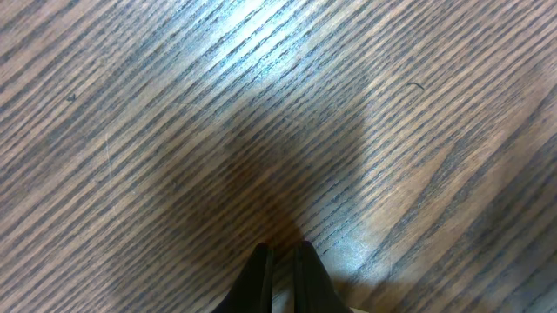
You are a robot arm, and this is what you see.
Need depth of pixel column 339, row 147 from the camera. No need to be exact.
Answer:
9 cm
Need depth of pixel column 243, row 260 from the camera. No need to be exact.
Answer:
10 cm
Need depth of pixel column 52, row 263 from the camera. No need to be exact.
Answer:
9 cm
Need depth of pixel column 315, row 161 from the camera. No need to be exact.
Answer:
9 cm
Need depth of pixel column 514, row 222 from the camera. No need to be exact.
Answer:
10 cm
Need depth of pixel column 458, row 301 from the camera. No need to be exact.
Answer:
10 cm
